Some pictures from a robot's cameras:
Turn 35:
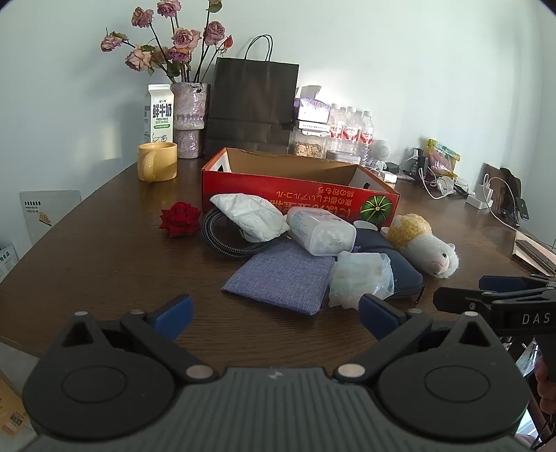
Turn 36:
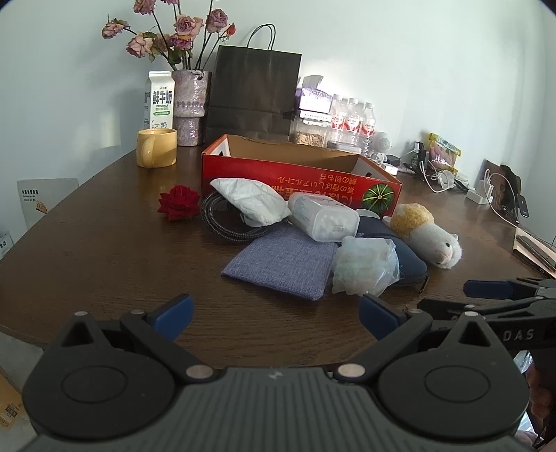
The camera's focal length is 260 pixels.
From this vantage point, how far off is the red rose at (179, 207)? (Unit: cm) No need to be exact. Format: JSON {"result_cm": 31}
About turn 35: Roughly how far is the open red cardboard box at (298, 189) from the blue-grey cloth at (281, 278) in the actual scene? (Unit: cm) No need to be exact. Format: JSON {"result_cm": 17}
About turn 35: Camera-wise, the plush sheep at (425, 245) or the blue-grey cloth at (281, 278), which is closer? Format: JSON {"result": "blue-grey cloth"}
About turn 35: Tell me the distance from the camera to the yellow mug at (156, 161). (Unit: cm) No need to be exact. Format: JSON {"result_cm": 50}
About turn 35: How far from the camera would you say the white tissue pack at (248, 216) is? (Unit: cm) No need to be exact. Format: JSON {"result_cm": 33}
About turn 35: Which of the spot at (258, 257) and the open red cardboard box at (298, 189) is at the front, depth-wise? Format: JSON {"result": "spot at (258, 257)"}
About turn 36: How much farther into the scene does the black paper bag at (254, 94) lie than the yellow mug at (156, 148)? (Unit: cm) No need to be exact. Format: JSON {"result_cm": 20}
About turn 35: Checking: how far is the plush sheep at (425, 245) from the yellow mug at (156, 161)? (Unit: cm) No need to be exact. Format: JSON {"result_cm": 53}
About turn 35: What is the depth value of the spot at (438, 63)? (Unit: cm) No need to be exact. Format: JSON {"result_cm": 77}
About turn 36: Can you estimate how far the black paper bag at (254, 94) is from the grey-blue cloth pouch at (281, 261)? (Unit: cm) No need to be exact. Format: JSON {"result_cm": 62}
